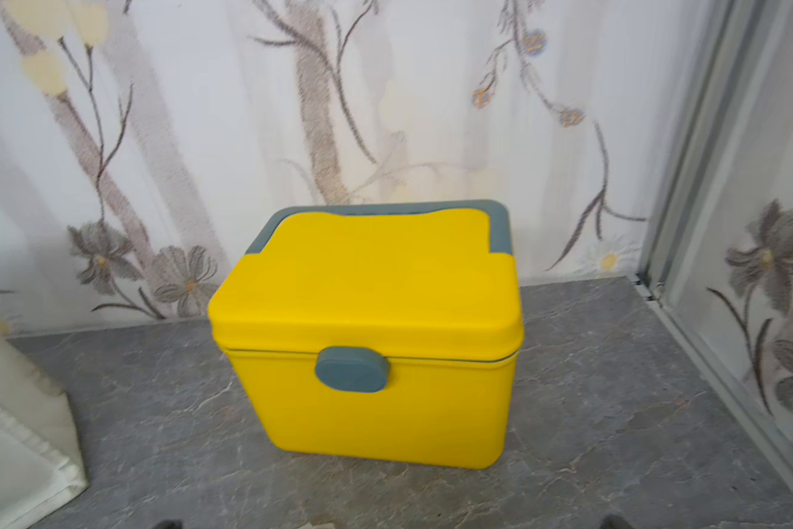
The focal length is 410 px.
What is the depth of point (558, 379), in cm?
39.5
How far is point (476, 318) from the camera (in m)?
0.241
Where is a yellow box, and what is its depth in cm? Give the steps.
Position in the image: (367, 317)
Opposite edges: (219, 344), (522, 332)
Size in pixels = √((522 - 219)² + (344 - 332)²) = 303 px
True size ≈ 19.8 cm
Depth = focal length × true size / size in pixels = 410 × 19.8 / 303 = 26.8 cm
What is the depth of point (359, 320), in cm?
25.4
